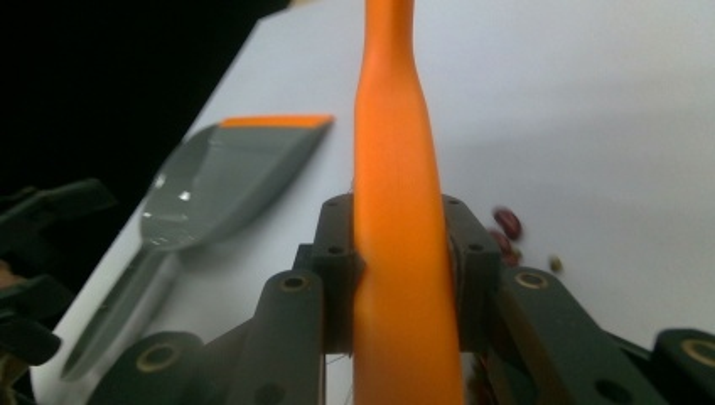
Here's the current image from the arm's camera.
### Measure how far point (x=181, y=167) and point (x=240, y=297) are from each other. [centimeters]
Estimated: 19.0 centimeters.

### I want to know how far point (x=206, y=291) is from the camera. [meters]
Around 0.274 meters.

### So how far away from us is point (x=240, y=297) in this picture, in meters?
It's 0.248 meters away.

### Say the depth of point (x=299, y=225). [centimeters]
Around 24.8 centimeters.

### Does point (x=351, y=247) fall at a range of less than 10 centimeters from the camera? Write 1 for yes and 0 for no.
1

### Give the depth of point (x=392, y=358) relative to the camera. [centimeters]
Roughly 6.9 centimeters.

